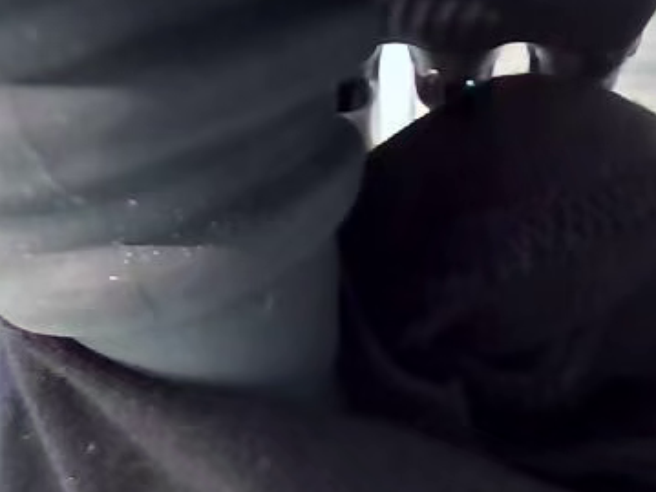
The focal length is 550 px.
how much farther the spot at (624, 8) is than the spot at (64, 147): 3.2 centimeters
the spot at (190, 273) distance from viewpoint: 5.4 centimeters
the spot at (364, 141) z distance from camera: 6.6 centimeters
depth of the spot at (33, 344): 6.9 centimeters
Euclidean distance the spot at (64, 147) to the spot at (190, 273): 1.5 centimeters
